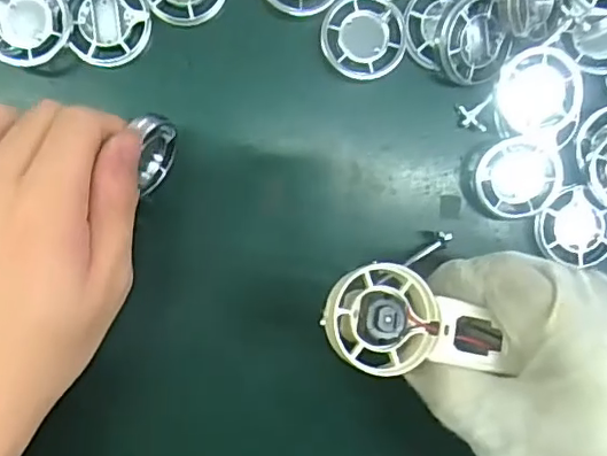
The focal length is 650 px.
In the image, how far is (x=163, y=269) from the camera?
1.010 feet

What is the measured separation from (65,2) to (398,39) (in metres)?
0.149

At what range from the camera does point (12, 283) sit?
0.737 feet

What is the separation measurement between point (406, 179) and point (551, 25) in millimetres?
97

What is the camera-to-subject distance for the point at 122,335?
301 millimetres

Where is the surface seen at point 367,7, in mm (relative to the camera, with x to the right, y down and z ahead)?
(29, -101, 297)

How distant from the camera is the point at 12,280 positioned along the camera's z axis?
225mm

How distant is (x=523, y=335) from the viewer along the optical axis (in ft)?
0.730

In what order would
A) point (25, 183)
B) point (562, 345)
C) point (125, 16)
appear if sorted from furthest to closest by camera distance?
point (125, 16) → point (25, 183) → point (562, 345)

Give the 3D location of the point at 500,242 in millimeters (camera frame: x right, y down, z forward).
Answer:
(94, 7, 315)

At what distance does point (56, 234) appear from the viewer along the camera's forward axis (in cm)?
23.0

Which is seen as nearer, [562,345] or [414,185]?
[562,345]

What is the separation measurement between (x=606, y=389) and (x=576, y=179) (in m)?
0.131

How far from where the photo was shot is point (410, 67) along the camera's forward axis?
30.3cm

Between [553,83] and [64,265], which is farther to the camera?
[553,83]

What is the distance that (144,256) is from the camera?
1.003 ft

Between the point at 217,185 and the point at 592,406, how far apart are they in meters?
0.183

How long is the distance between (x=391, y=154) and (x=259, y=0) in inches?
3.68

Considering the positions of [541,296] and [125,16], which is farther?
[125,16]

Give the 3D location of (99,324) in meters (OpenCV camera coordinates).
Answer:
(-0.080, 0.038, 0.255)

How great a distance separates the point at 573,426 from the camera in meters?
0.213

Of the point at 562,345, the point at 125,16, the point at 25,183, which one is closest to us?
the point at 562,345

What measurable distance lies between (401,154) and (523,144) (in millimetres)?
56
